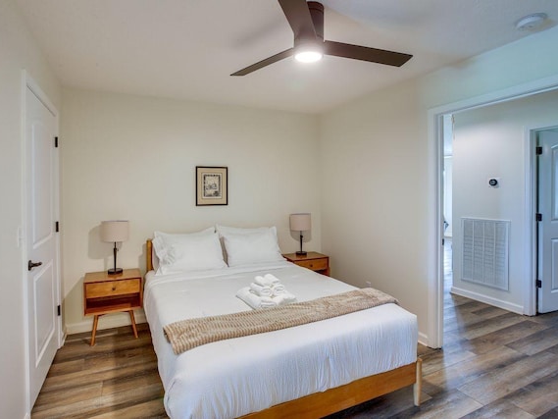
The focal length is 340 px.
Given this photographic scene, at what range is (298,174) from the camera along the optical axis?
450 cm

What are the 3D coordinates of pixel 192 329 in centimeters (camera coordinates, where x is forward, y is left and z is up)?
(191, 48, -67)

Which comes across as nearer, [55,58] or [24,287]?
[24,287]

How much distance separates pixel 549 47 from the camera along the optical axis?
2.17 m

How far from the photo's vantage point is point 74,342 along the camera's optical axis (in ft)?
10.6

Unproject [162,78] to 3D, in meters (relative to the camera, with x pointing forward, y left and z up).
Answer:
(3.09, 1.05, 1.18)

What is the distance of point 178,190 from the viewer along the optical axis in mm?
3839

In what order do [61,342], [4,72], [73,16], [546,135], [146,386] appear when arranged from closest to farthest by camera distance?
[4,72] → [73,16] → [146,386] → [61,342] → [546,135]

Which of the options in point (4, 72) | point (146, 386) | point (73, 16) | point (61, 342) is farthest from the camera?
point (61, 342)

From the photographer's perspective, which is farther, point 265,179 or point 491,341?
point 265,179

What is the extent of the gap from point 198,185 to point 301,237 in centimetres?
143

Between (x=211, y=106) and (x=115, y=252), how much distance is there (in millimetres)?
1905

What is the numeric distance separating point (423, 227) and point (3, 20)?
3221 millimetres

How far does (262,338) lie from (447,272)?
4908mm

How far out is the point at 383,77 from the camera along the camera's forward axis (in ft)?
10.2

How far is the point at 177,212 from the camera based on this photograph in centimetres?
384

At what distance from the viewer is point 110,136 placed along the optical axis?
11.6 feet

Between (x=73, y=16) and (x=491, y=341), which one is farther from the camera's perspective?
(x=491, y=341)

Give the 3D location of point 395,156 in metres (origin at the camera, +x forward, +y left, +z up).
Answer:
(3.38, -1.16, 0.53)

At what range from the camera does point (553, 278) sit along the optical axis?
12.6 ft

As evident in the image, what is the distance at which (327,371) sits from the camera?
6.20 ft

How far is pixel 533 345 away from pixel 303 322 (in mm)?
2461

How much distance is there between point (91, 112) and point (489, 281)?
4919 millimetres
